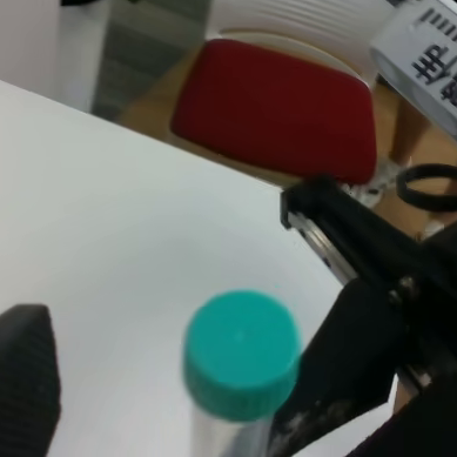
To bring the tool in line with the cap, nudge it left.
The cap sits 126 mm from the camera.
